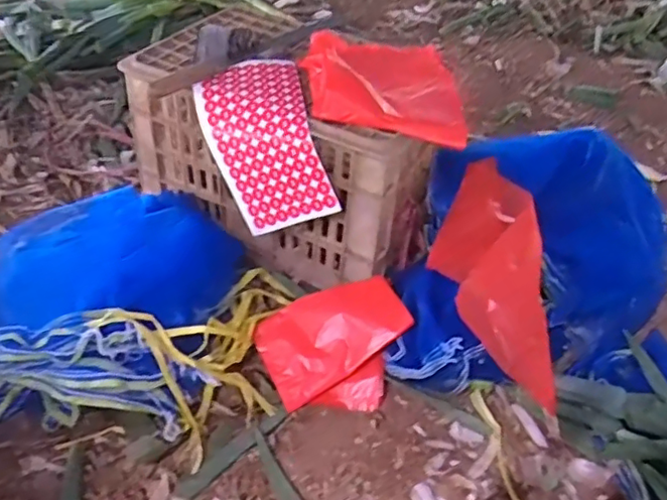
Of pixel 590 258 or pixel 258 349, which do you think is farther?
pixel 590 258

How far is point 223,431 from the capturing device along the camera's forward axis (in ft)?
2.721

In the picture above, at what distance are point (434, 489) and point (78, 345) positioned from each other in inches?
19.90

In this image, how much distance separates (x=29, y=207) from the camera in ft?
3.812

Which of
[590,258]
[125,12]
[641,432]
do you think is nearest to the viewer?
[641,432]

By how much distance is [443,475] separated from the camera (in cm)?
79.4

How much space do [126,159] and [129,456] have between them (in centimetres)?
64.0

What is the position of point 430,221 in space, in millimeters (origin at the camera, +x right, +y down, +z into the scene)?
(169, -50, 1051)

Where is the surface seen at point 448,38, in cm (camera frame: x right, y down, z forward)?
(36.3, -66.4, 190.2)

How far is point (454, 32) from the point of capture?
1.924 m

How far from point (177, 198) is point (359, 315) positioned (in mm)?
412

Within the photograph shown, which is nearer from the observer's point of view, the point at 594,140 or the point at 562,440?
the point at 562,440

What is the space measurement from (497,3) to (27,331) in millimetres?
1773

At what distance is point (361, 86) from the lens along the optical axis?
34.58 inches

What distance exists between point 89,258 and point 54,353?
15.4 cm

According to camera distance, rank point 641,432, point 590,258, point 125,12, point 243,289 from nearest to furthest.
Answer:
point 641,432, point 243,289, point 590,258, point 125,12

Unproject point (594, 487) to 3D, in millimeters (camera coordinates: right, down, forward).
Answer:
(340, 308, 786)

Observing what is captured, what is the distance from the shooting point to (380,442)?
83.6cm

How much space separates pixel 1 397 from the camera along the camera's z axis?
83.3 cm

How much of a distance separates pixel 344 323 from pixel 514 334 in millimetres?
243

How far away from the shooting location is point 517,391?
870 millimetres

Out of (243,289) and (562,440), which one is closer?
(562,440)

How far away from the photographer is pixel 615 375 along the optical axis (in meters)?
0.927
